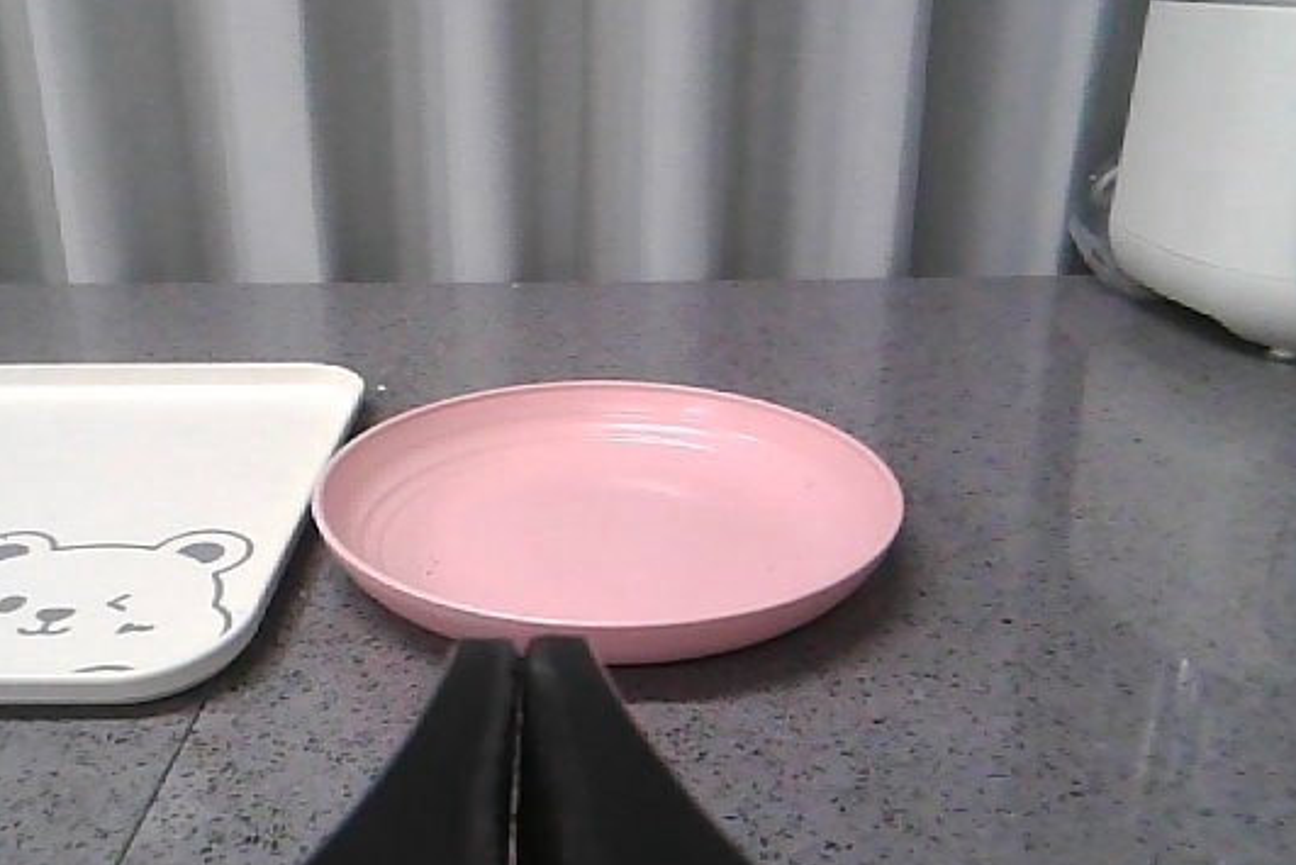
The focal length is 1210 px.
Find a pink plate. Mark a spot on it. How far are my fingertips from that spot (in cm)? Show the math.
Where the fingertips would meet: at (524, 730), depth ≈ 12.0 cm
Pink plate: at (651, 522), depth ≈ 42.9 cm
Forward = object depth - fingertip depth = 42.9 - 12.0 = 30.9 cm
Right of the fingertips ≈ 4.5 cm
Down from the fingertips ≈ 0.4 cm
Total distance = √(forward² + right² + down²) = √(30.9² + 4.5² + 0.4²) = 31.2 cm
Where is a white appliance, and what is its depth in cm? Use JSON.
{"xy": [1209, 193], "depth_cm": 59.0}
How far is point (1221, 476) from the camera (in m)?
0.470
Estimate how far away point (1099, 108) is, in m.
0.744
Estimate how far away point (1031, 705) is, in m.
0.333
